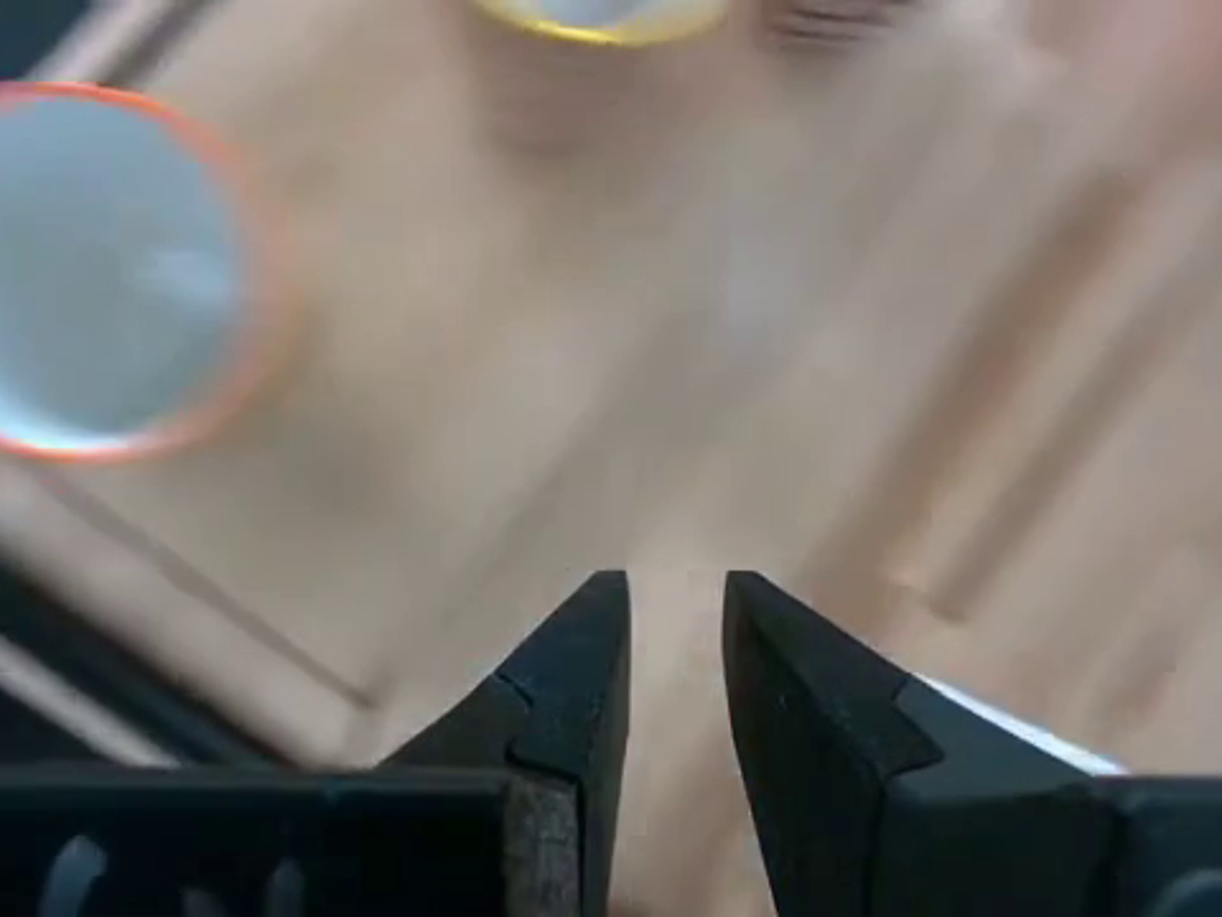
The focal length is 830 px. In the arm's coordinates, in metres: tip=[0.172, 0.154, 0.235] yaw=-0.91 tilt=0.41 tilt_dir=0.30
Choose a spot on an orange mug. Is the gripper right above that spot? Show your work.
Orange mug: pixel (42, 215)
Spot straight below the gripper: (548, 530)
Offset right in the image ≈ -0.131 m
Offset up in the image ≈ 0.082 m
Image right, in the arm's axes = (cos(yaw), sin(yaw)) = (cos(-0.91), sin(-0.91)) = (0.614, -0.790)
Image up, in the arm's axes = (-sin(yaw), cos(yaw)) = (0.790, 0.614)
Move = offset right × image right + offset up × image up = -0.131 × (0.614, -0.790) + 0.082 × (0.790, 0.614) = (-0.016, 0.154) m
New position = tip + move = (0.172, 0.154) + (-0.016, 0.154) = (0.156, 0.308) m
Length of the move = √((-0.016)² + 0.154²) = 0.155 m
Lined up (within 0.02 m)? 0.155 ≥ 0.02, so no
